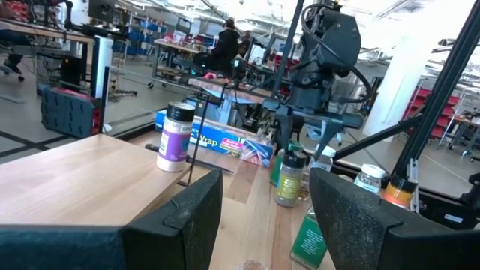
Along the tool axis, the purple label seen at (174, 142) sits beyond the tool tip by 26.6 centimetres.
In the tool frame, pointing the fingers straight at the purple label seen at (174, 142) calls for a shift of 11.9 centimetres to the left and 8.4 centimetres down.
